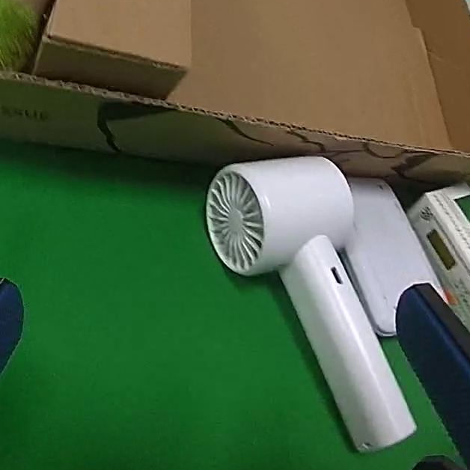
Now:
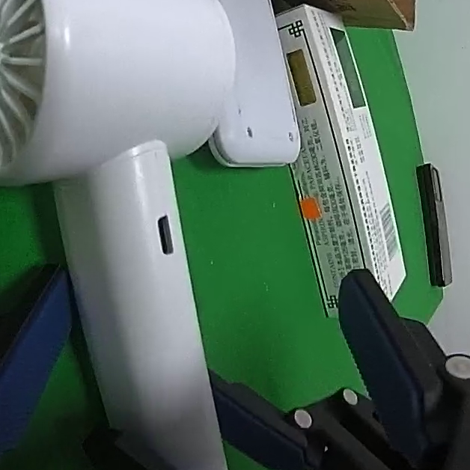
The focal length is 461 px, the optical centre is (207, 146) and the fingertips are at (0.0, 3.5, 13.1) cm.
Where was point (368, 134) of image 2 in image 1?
out of view
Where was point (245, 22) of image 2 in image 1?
[379, 225]
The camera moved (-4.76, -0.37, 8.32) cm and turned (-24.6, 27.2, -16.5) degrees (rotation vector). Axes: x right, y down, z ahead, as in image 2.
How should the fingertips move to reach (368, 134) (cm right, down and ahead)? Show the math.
In image 1: out of view, so can't triangulate
Depth by eye ~ 27.7 cm
Right of the camera ~ 10.1 cm
Down from the camera ~ -0.8 cm
Offset = (right, down, depth) - fingertips = (10.1, -0.8, 27.7) - (0.0, 3.5, 13.1) = (10.1, -4.3, 14.6) cm
Between the fingers? no
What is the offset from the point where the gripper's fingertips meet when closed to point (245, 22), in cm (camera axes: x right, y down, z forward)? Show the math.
In image 1: (379, 225)
Lens distortion: too large to triangulate
Depth by eye ~ 20.6 cm
Right of the camera ~ 1.7 cm
Down from the camera ~ -5.7 cm
Offset = (right, down, depth) - fingertips = (1.7, -5.7, 20.6) - (0.0, 3.5, 13.1) = (1.7, -9.2, 7.5) cm
Between the fingers? no
